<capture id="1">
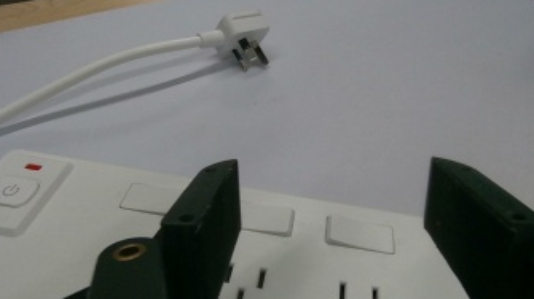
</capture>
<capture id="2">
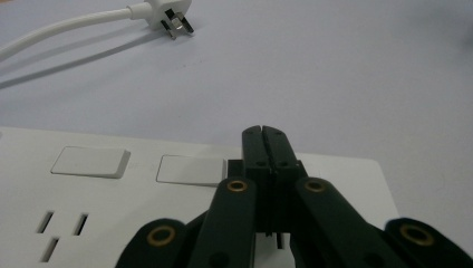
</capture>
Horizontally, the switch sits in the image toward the left.
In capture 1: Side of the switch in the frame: right.
